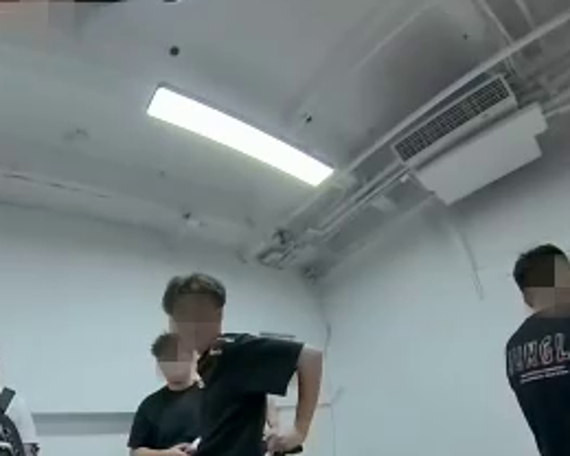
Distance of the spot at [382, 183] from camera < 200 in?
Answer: yes
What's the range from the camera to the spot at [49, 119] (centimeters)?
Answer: That's 221.4 cm.
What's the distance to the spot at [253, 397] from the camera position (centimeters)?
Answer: About 102.0 cm.
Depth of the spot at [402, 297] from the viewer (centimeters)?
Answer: Approximately 311.0 cm.
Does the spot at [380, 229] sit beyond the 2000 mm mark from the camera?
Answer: yes
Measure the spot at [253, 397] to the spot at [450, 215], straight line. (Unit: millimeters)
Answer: Around 2693 mm.
